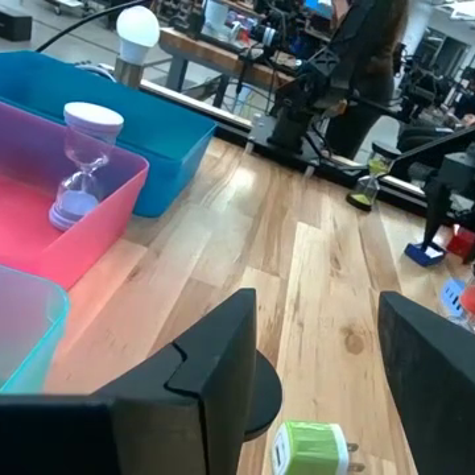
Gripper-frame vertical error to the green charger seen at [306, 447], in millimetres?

It's 134 mm down in the gripper's frame.

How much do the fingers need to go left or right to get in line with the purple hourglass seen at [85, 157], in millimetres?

My estimate is 168 mm left.

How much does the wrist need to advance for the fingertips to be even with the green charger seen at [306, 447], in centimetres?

8.8 cm ahead.

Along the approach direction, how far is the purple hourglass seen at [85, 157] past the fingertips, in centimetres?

Close to 25.4 cm.

